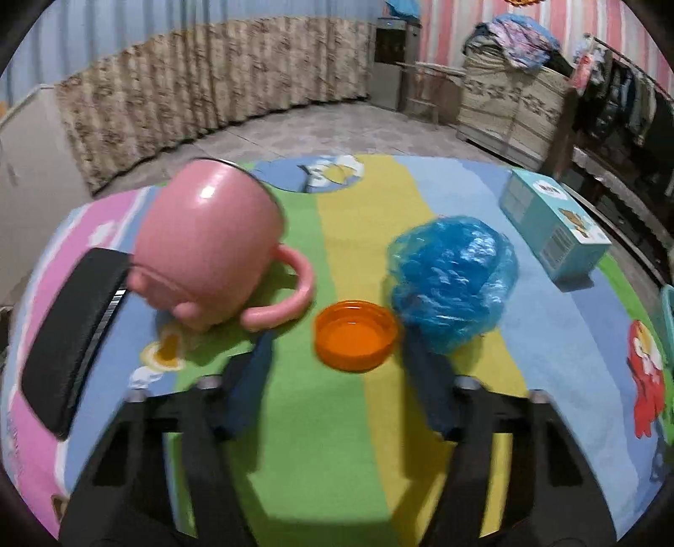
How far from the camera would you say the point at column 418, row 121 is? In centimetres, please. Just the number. 199.1
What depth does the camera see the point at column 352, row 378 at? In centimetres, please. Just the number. 11.7
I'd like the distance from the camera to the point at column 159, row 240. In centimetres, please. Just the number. 9.5
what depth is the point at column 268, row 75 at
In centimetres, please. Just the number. 170.2
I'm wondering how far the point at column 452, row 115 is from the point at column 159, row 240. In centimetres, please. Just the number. 258.8
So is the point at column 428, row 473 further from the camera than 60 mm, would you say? Yes.
